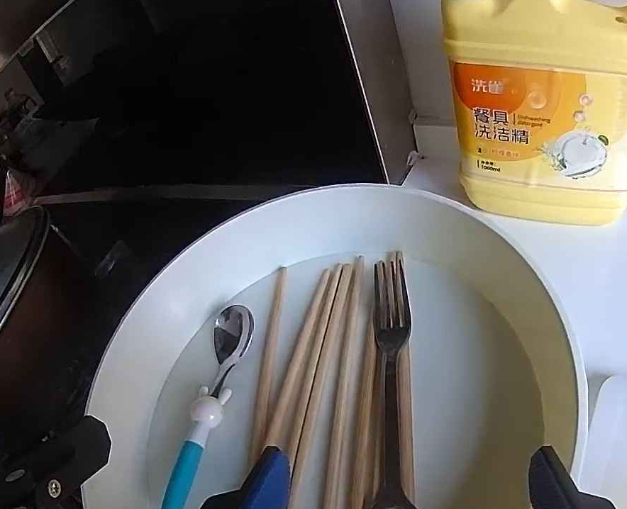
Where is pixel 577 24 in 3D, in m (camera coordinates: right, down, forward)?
(0.136, -0.143, 0.193)

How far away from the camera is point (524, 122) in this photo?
9.98 inches

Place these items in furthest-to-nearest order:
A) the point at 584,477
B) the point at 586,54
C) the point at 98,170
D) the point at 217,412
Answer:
the point at 98,170
the point at 217,412
the point at 586,54
the point at 584,477

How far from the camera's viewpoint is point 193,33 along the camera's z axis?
33.7 cm

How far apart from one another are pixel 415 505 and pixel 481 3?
0.943ft

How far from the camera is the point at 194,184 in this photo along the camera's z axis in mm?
519

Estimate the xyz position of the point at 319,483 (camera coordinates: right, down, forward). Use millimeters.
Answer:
(0, 124, 215)

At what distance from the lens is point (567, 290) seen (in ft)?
0.876

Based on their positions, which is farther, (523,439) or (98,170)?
(98,170)

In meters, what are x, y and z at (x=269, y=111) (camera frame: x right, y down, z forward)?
(-0.042, -0.127, 0.372)

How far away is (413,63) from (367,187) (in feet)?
0.527

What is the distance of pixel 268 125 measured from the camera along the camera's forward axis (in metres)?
0.387

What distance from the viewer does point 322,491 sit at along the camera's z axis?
212 mm

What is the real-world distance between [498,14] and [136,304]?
0.292 metres

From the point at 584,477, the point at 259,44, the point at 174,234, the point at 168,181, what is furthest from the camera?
the point at 168,181

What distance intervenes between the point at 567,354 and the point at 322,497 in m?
0.148

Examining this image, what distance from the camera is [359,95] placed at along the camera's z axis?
1.043ft

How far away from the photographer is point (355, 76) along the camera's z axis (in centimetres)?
30.7

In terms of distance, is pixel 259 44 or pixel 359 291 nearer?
pixel 359 291

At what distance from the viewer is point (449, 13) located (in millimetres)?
231

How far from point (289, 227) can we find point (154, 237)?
0.261 metres

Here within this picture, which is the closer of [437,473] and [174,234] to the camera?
[437,473]

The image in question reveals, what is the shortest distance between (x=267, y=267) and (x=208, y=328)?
0.209ft
